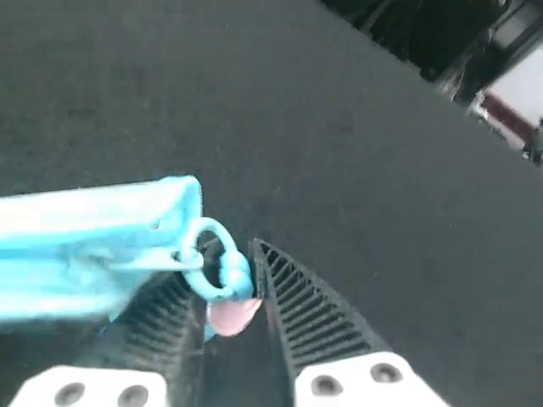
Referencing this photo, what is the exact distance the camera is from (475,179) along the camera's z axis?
0.334 meters

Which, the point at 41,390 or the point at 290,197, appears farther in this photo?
the point at 290,197

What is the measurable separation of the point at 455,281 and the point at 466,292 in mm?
11

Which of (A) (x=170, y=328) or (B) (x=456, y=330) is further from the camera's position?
(B) (x=456, y=330)

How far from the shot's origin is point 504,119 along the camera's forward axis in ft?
4.913

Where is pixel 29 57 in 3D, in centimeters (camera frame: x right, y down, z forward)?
(-16.3, -9.7, 26.5)

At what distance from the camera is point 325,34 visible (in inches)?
14.37

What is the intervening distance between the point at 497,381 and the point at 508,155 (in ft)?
0.679

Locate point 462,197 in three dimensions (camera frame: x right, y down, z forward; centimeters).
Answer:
(16.3, 0.0, 32.0)

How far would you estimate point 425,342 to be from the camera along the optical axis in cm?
25.3

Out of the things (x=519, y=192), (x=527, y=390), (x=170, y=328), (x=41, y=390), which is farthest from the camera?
(x=519, y=192)

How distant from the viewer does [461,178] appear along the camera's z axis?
0.330 metres

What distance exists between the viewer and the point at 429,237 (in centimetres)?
29.2

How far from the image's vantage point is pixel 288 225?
262 mm

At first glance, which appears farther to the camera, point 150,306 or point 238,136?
point 238,136

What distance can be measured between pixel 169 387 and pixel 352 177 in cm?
24.2

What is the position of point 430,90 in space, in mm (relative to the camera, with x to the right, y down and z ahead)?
(158, -104, 372)

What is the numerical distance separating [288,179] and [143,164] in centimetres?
10.1

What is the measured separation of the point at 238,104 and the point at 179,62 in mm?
57

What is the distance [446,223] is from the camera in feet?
0.994

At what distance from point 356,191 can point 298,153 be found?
53mm

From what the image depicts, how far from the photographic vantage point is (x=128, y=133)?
0.853ft

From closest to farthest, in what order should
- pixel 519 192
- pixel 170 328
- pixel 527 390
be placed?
pixel 170 328
pixel 527 390
pixel 519 192
